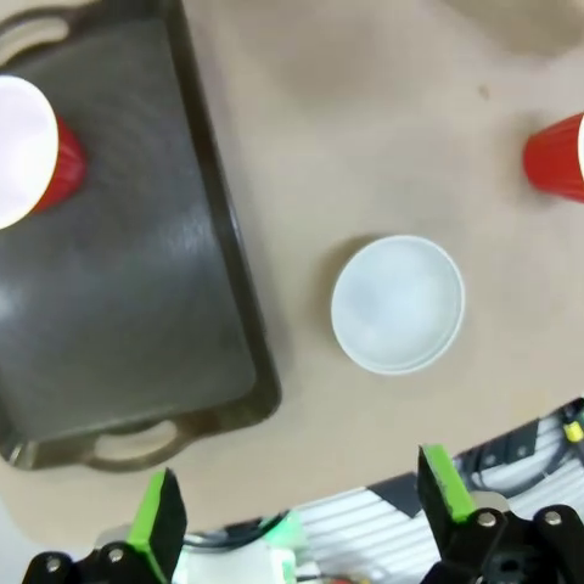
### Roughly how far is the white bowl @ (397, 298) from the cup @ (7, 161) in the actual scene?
In the real scene, the white bowl @ (397, 298) and the cup @ (7, 161) are separated by 0.343 m, point to point.

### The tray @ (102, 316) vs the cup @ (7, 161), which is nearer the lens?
Looking at the tray @ (102, 316) and the cup @ (7, 161), what sits nearer the lens is the cup.

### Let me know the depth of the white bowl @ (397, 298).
In this image, the depth of the white bowl @ (397, 298) is roughly 0.380 m.

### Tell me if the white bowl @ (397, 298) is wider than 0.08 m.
yes

